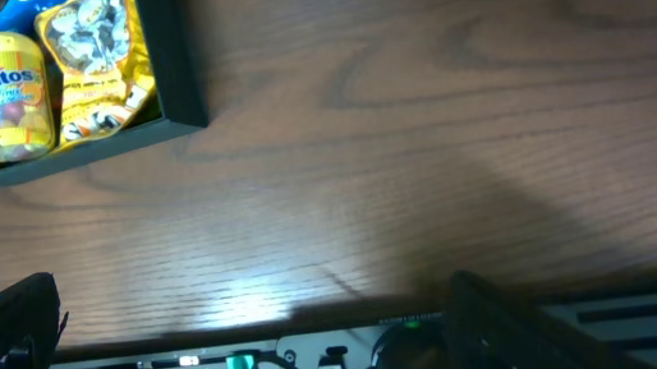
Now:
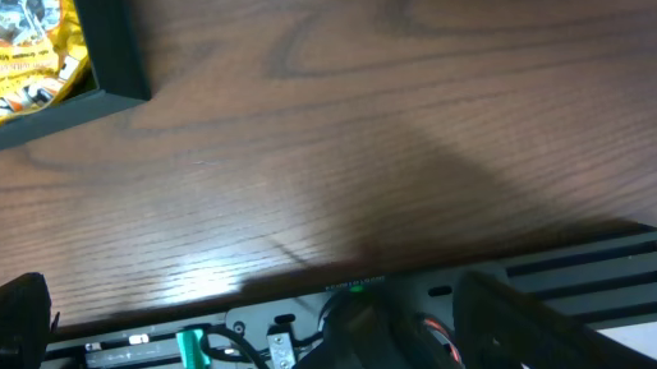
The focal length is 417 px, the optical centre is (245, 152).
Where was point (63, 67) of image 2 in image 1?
[130, 95]
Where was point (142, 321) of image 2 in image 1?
[193, 343]
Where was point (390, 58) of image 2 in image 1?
[449, 90]
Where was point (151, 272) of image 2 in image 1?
[202, 295]
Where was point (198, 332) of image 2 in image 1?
[249, 358]
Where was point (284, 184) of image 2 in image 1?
[338, 213]
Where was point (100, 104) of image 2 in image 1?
[162, 131]
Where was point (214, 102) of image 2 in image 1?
[269, 130]
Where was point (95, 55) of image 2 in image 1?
[161, 86]
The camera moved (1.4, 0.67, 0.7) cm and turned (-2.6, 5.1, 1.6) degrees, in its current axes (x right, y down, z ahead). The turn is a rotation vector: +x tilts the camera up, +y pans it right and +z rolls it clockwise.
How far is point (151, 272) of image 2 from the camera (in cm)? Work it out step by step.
Match in image 1: (202, 295)
Lens distortion: small
With the camera's turn undone = (202, 295) rotated by (2.6, -5.1, -1.6) degrees = (169, 277)
Parallax in x = 169 - 151 = 18 px
Pixels from centre = 169 - 245 = -76 px
Depth = (focal length * move right - pixels from centre * move ahead) / parallax = (417 * 1.4 - (-76) * 0.7) / 18 = (583.8 - (-53.2)) / 18 = 637 / 18 = 35.4 cm
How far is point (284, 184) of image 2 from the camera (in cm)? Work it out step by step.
Match in image 1: (338, 213)
Lens distortion: small
With the camera's turn undone = (338, 213) rotated by (2.6, -5.1, -1.6) degrees = (301, 191)
Parallax in x = 301 - 284 = 17 px
Pixels from centre = 301 - 245 = 56 px
Depth = (focal length * move right - pixels from centre * move ahead) / parallax = (417 * 1.4 - 56 * 0.7) / 17 = (583.8 - 39.2) / 17 = 544.6 / 17 = 32.0 cm
